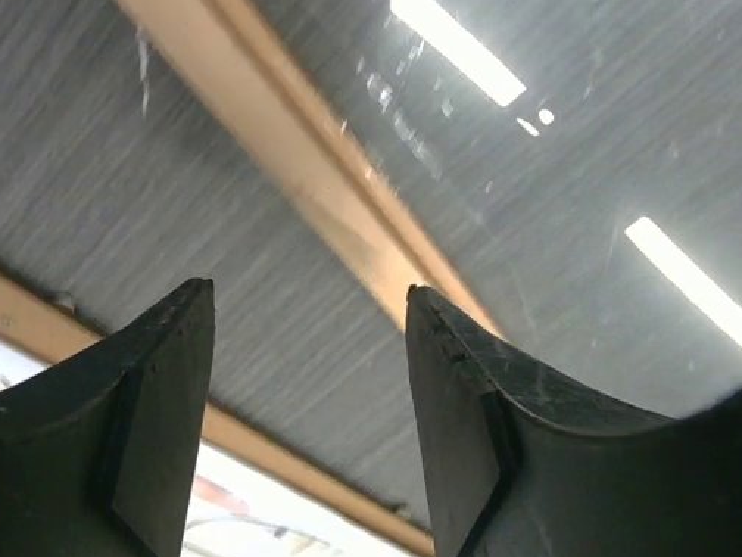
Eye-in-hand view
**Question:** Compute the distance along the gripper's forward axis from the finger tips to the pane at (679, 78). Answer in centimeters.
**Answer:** 5

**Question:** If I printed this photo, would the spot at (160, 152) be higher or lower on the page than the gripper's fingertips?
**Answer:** higher

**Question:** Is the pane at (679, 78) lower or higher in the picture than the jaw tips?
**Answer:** higher

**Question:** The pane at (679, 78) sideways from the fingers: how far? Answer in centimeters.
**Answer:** right by 10

